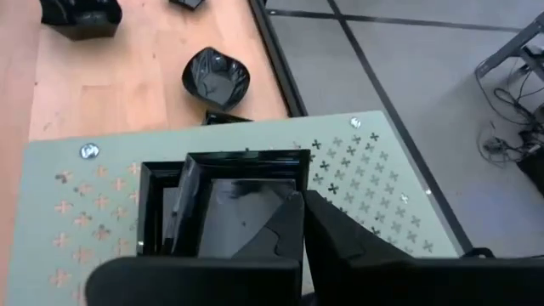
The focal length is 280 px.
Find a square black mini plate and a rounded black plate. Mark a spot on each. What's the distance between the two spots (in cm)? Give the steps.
Square black mini plate: pixel (246, 213), depth ≈ 12.8 cm
Rounded black plate: pixel (217, 78), depth ≈ 36.2 cm
Difference across the image ≈ 14.2 cm
Depth difference = 36.2 − 12.8 = 23.4 cm
Total distance = √(difference across the image² + depth difference²) = √(14.2² + 23.4²) = 27.4 cm
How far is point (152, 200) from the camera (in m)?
0.131
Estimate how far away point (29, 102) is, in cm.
30.8
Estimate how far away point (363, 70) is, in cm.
186.9
